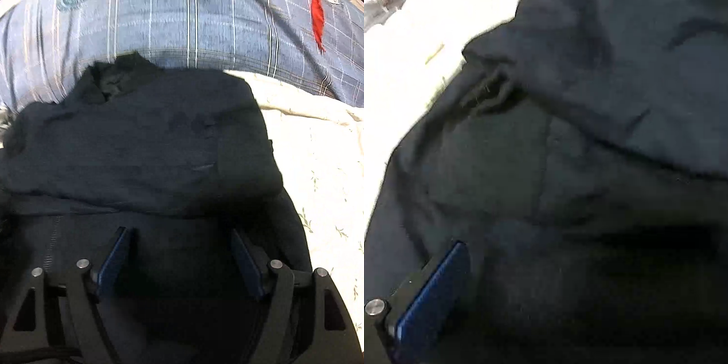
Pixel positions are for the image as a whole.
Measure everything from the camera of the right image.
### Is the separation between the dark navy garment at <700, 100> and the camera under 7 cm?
no

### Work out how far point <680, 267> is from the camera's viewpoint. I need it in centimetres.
The depth is 12.2 cm.

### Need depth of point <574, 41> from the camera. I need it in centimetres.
Roughly 16.4 cm from the viewpoint.

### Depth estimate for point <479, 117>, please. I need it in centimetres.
The camera is 16.2 cm from point <479, 117>.

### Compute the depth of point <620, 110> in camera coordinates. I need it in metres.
Its depth is about 0.147 m.

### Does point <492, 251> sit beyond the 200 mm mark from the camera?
no

